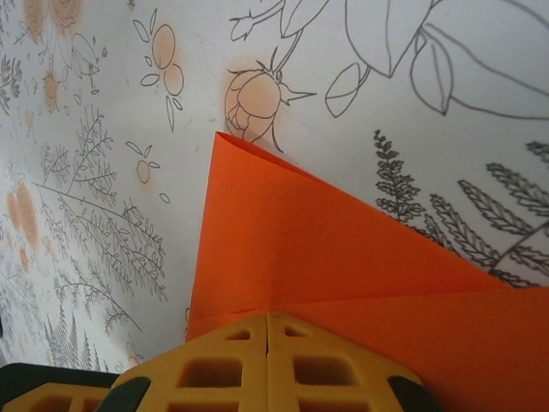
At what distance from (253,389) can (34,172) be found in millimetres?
221

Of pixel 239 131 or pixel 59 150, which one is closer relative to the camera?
pixel 239 131

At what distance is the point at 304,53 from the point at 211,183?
4.2 cm

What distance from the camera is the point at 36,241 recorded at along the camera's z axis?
253 mm

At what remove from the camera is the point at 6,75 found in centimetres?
22.8

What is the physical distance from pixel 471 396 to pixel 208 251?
0.068 metres

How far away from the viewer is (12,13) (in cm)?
19.7

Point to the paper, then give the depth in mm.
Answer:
[294, 244], 81 mm

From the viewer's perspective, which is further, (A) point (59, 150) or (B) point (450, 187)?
(A) point (59, 150)

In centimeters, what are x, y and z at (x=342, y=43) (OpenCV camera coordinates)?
(1.2, -2.9, 6.7)

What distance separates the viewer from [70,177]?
18.0 centimetres

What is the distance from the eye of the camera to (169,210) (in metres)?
0.121

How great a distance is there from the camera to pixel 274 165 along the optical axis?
0.081 m

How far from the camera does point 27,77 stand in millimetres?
199

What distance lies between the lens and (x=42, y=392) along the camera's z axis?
0.352 feet

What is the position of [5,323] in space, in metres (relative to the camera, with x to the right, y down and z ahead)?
(-0.310, 0.135, 0.433)

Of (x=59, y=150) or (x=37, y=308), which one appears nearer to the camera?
(x=59, y=150)

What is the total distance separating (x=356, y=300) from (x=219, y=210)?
0.041 meters
